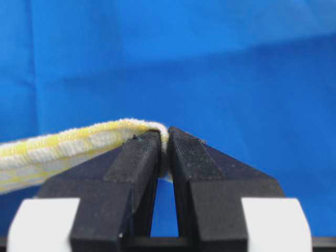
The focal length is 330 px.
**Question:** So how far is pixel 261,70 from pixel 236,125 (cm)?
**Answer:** 6 centimetres

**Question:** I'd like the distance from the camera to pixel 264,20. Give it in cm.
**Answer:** 32 centimetres

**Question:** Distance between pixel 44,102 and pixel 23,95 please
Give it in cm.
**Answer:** 2 centimetres

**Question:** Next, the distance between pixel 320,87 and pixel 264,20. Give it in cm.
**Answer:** 8 centimetres

